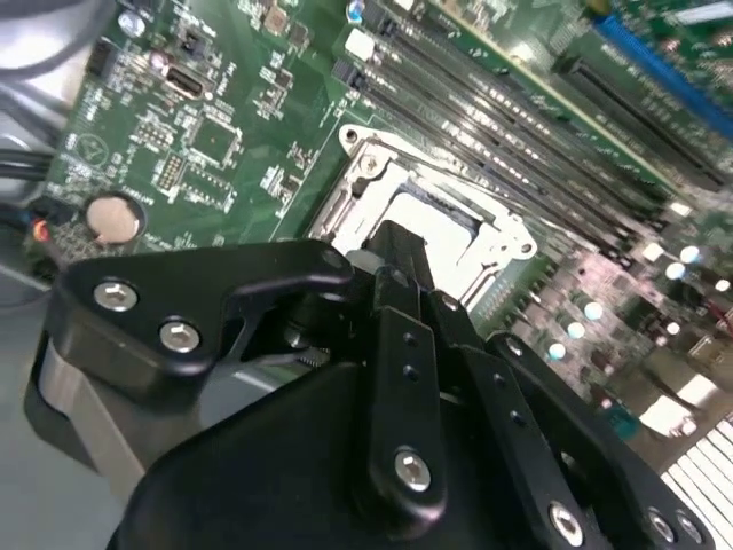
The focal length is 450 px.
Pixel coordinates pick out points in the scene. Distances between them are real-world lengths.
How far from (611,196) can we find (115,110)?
209 millimetres

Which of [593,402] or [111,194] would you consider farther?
[593,402]

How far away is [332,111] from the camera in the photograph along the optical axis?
181 mm

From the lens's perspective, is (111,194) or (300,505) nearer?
(300,505)

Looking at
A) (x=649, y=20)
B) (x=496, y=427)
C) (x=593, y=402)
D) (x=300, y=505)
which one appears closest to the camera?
(x=300, y=505)

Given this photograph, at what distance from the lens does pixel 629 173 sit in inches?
7.47

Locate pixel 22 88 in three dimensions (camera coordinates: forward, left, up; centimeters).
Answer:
(18.4, 14.0, 7.5)

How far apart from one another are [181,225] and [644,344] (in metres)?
0.238

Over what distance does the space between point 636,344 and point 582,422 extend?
6.69 inches

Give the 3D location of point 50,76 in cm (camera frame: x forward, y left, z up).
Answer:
(18.2, 12.8, 8.0)

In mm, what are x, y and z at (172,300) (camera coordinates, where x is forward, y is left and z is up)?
(75, 32, -5)

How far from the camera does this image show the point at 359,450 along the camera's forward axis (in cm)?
6.6

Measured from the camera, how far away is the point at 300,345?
0.108 metres

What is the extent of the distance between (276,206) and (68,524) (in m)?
0.231

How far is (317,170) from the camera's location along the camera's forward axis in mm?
190

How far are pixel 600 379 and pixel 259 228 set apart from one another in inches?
7.72

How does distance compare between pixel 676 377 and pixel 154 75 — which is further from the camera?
pixel 676 377

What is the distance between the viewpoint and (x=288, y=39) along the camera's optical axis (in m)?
0.170

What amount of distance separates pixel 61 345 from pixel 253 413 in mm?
31

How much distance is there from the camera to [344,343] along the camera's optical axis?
112mm

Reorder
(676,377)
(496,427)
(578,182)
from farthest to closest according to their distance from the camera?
(676,377)
(578,182)
(496,427)

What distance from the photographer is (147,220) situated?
194 mm

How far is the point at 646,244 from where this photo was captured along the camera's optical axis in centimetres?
19.5
